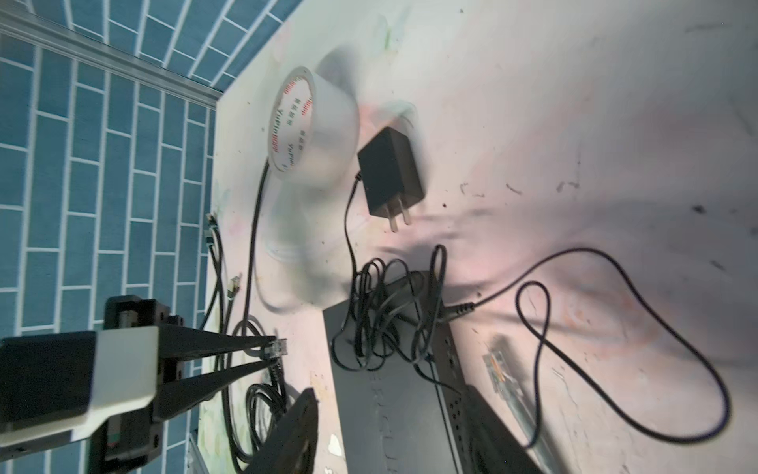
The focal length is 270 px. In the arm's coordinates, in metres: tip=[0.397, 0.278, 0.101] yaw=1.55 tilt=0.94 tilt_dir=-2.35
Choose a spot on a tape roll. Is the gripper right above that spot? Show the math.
Tape roll: at (311, 135)
Where the gripper would land: (482, 355)
Gap right in the image ≈ -0.113 m
Gap up in the image ≈ 0.149 m
Image right, in the arm's axes = (cos(yaw), sin(yaw)) = (cos(1.55), sin(1.55)) = (0.021, 1.000)
Image up, in the arm's axes = (-sin(yaw), cos(yaw)) = (-1.000, 0.021)
Move = gap right × image right + gap up × image up = -0.113 × (0.021, 1.000) + 0.149 × (-1.000, 0.021) = (-0.151, -0.110) m
Target = tip + move = (0.397, 0.278) + (-0.151, -0.110) = (0.246, 0.168) m
Distance to move = √((-0.151)² + (-0.110)²) = 0.187 m
Lined up (within 0.02 m)? 0.187 ≥ 0.02, so no
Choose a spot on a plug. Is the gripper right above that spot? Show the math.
Plug: at (279, 348)
Where the gripper would land: (482, 355)
Gap right in the image ≈ -0.147 m
Gap up in the image ≈ -0.010 m, ignoring height (the point only appears above the landing spot because of the viewpoint)
Image right, in the arm's axes = (cos(yaw), sin(yaw)) = (cos(1.55), sin(1.55)) = (0.021, 1.000)
Image up, in the arm's axes = (-sin(yaw), cos(yaw)) = (-1.000, 0.021)
Move = gap right × image right + gap up × image up = -0.147 × (0.021, 1.000) + (-0.010) × (-1.000, 0.021) = (0.007, -0.147) m
Target = tip + move = (0.397, 0.278) + (0.007, -0.147) = (0.404, 0.131) m
Distance to move = √(0.007² + (-0.147)²) = 0.147 m
Lined up (within 0.02 m)? 0.147 ≥ 0.02, so no
